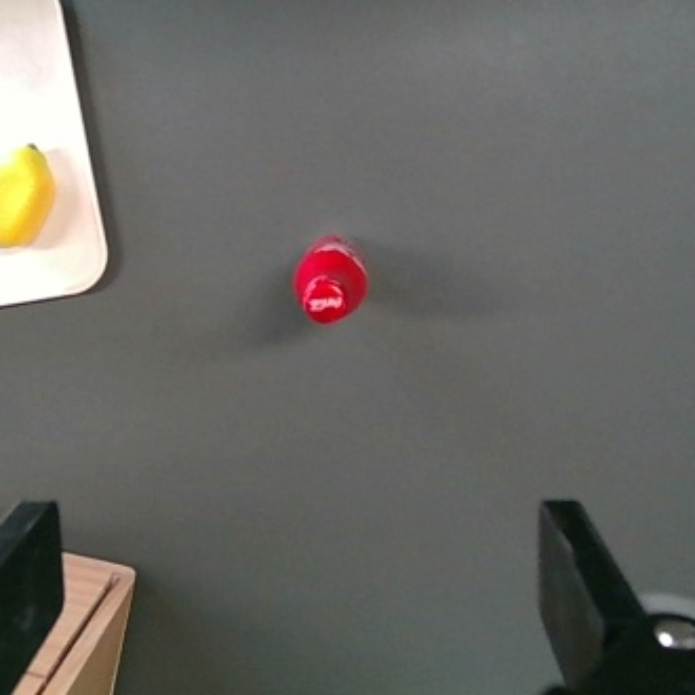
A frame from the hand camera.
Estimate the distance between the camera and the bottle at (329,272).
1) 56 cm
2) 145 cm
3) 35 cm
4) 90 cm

1

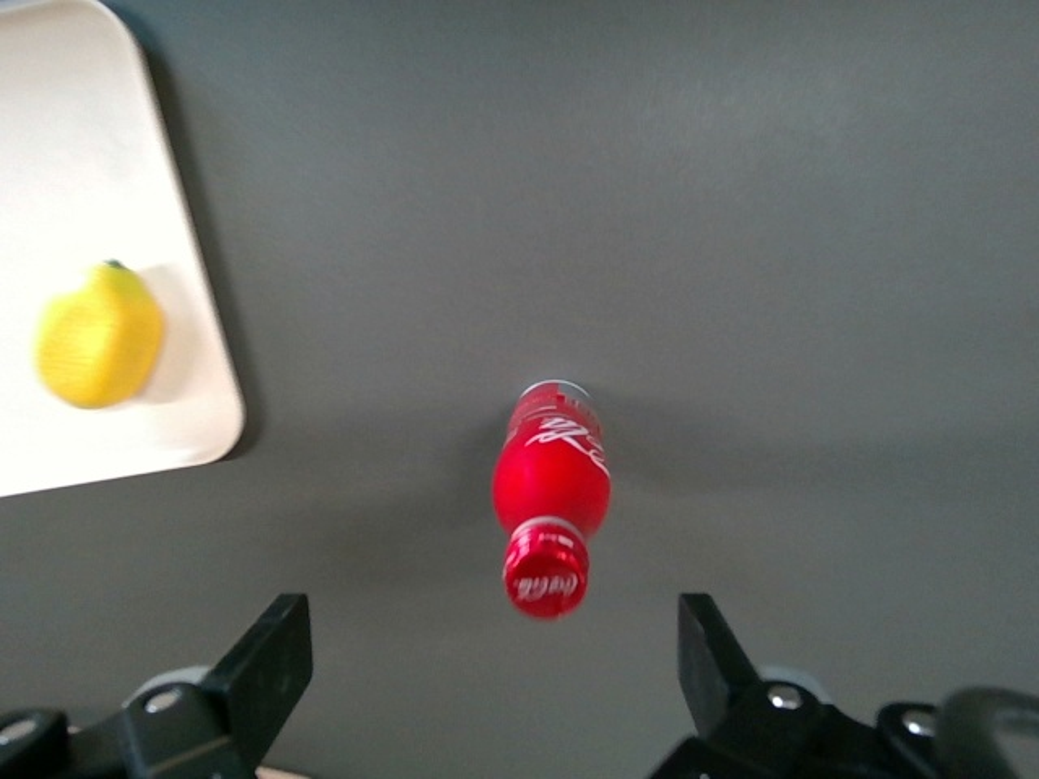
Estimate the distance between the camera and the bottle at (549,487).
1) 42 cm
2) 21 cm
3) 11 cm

2

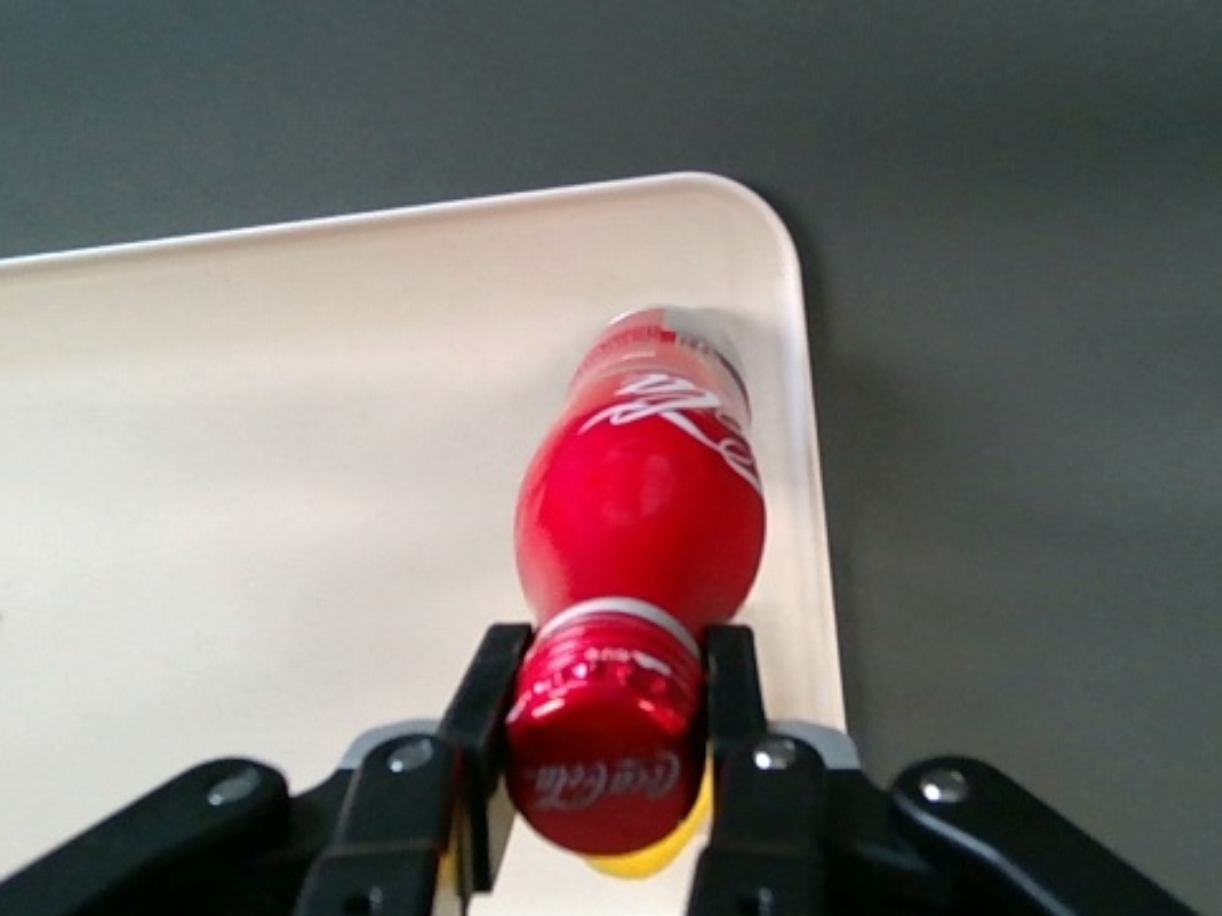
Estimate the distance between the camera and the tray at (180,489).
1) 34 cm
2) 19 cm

1

